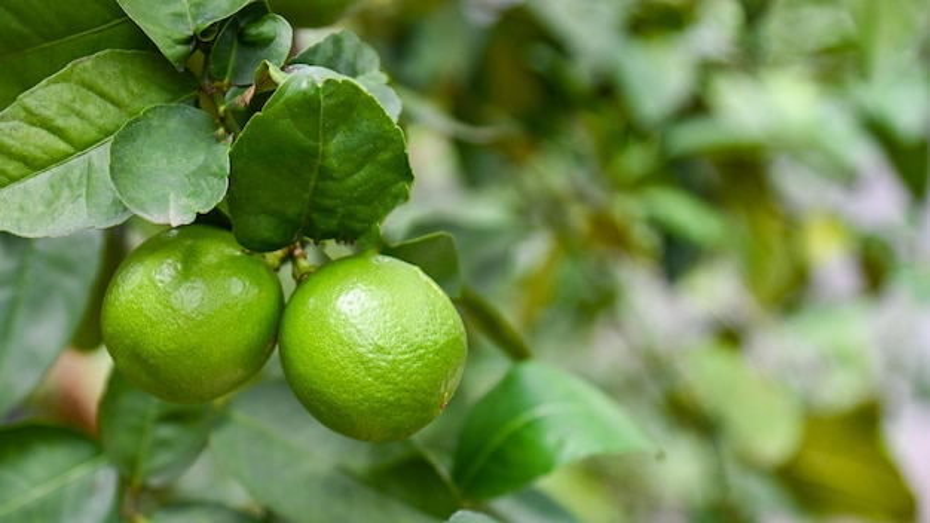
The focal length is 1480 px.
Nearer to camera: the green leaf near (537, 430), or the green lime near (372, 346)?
the green lime
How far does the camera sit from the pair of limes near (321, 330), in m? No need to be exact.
Its depth is about 0.38 m.
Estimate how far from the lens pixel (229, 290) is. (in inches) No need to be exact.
15 in, roughly.
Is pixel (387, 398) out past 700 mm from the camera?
No
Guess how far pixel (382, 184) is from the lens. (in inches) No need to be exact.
The depth is 15 in.
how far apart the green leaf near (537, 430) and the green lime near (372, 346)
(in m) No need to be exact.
Approximately 0.14 m.
